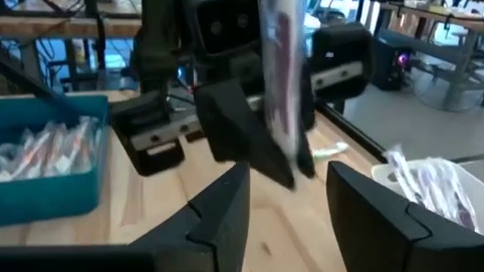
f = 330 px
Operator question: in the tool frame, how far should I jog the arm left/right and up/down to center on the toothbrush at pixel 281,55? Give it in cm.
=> 0.3cm to the left, 3.4cm up.
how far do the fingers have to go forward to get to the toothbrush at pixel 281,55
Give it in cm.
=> About 4.4cm.
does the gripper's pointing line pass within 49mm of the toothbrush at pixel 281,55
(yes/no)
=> Yes.
